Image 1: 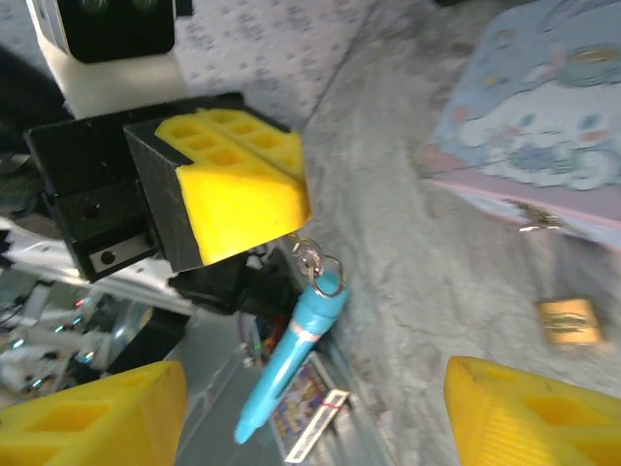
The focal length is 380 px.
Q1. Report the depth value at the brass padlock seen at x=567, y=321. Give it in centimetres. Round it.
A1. 21 centimeters.

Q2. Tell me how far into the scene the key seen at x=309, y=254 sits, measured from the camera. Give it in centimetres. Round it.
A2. 13 centimeters.

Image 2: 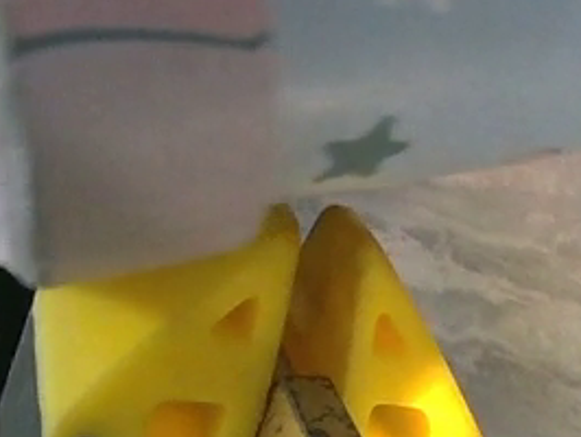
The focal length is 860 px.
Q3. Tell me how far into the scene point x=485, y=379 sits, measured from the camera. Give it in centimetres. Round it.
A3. 15 centimeters.

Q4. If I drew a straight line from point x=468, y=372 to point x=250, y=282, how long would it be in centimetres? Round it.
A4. 7 centimeters.

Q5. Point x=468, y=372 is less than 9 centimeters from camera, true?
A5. No.

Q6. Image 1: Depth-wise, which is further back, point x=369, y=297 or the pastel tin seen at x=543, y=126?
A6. Point x=369, y=297.

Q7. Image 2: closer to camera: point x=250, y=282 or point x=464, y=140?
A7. Point x=464, y=140.

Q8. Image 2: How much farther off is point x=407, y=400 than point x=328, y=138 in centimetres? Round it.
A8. 5 centimeters.

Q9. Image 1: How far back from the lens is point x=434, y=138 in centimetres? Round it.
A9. 28 centimeters.

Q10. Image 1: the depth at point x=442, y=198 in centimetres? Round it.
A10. 35 centimeters.

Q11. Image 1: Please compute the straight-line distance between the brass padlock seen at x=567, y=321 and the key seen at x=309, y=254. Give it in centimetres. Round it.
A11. 17 centimeters.

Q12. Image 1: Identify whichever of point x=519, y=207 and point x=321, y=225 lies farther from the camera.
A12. Point x=321, y=225.

